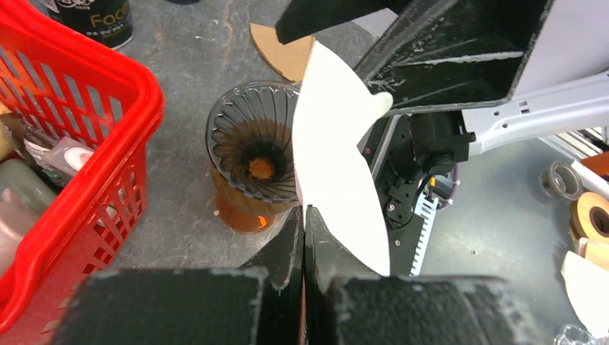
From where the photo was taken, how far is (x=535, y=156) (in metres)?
0.650

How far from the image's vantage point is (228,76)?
1.598ft

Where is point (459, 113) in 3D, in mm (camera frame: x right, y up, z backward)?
(191, 77, -395)

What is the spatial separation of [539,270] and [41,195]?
0.732m

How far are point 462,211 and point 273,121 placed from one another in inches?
16.01

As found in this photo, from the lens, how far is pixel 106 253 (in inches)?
11.91

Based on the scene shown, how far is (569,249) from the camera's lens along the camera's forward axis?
583 millimetres

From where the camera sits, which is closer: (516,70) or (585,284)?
(516,70)

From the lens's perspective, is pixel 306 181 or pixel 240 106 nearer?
pixel 306 181

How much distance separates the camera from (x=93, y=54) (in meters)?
0.188

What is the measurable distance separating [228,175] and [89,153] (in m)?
0.136

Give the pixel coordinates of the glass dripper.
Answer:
(244,136)

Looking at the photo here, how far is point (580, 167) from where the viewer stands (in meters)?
0.633

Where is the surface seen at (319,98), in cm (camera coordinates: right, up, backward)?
(0.4, 3.1, -12.7)

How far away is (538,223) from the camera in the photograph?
58.4 cm

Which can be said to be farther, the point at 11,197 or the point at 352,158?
the point at 11,197

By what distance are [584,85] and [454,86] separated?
13.04 inches

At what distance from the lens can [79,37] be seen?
18.9cm
